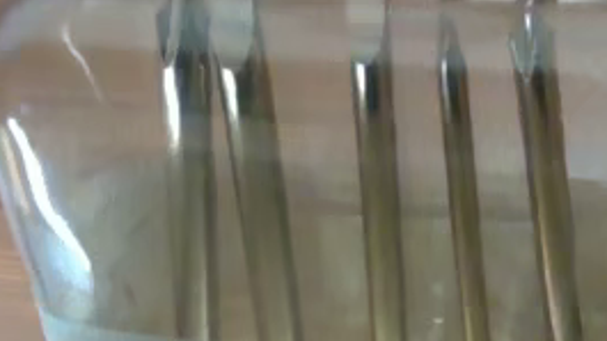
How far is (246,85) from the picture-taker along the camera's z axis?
0.719ft

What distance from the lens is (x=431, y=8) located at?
211mm

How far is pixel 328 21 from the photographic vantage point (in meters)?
0.21

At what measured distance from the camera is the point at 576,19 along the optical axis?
207mm

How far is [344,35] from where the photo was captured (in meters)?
0.21

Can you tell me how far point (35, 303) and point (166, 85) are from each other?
10.1 centimetres

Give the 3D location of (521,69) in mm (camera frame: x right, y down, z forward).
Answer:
(63, -29, 209)

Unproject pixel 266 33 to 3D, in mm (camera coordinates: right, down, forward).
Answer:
(-10, -40, 217)

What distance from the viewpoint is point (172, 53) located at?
0.22 meters

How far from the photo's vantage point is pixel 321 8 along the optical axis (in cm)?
21.6

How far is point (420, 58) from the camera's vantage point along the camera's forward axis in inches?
8.32

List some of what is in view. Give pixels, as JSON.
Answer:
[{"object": "clear pack", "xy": [411, 188]}]
